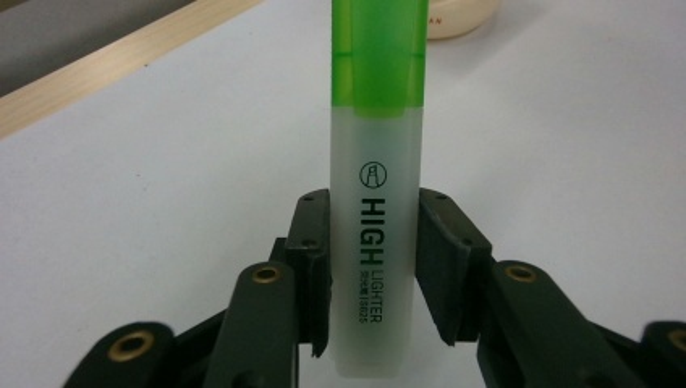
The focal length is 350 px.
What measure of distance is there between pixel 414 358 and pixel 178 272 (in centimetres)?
12.4

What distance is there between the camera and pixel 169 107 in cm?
25.3

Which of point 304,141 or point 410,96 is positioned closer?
point 410,96

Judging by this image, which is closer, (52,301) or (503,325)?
(503,325)

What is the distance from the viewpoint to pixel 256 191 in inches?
8.09

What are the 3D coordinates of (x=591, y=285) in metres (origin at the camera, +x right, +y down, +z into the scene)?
(0.114, 0.042, 0.160)

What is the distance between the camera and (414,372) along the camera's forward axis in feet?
0.484

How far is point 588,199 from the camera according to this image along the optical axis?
18.4cm

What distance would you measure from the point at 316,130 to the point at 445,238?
162 millimetres

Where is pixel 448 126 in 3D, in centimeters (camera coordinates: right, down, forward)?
(6.6, -4.2, 21.9)

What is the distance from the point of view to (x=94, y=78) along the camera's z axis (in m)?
0.312

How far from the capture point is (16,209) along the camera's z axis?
0.214 m

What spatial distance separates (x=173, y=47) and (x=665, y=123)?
1.257 ft

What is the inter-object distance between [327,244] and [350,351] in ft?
0.133

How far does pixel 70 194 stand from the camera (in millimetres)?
217

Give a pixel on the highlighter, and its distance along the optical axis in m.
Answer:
(376, 201), 0.091 m

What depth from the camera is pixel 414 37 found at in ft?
0.271

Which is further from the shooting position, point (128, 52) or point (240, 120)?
point (128, 52)
